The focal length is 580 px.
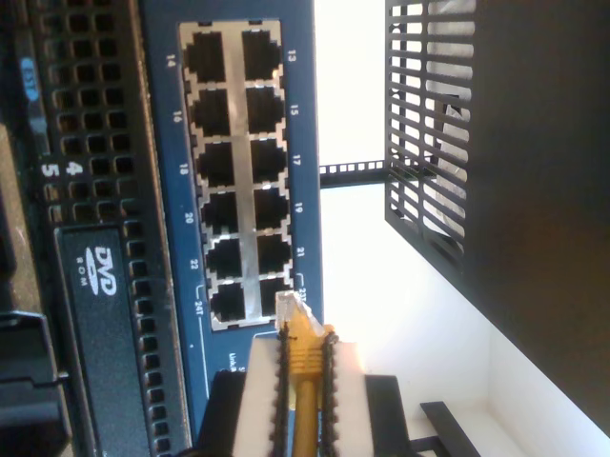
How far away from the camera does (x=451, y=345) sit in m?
2.794

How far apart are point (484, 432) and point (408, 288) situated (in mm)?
1192

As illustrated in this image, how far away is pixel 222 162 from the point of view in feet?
0.507

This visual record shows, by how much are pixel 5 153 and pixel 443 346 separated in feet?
9.199

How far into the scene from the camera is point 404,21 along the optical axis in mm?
492

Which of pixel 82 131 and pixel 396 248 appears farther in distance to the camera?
pixel 396 248

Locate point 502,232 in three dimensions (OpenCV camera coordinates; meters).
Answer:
(0.119, 0.004, 0.363)

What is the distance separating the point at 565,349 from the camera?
1.023 feet

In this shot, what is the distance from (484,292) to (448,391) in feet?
9.172

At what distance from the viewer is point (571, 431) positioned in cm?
255.2

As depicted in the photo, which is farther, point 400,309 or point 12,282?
point 400,309

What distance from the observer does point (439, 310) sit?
268.1 centimetres

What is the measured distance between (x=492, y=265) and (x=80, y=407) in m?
0.288

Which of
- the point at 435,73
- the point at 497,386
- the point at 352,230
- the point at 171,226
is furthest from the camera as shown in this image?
the point at 497,386

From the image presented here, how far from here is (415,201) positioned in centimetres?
51.0

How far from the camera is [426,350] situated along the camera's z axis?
2.751 metres

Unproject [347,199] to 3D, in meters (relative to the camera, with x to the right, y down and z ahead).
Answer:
(0.101, -0.078, 1.659)

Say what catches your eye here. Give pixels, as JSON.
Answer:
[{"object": "cable", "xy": [303, 419]}, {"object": "clear plug", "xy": [291, 307]}]
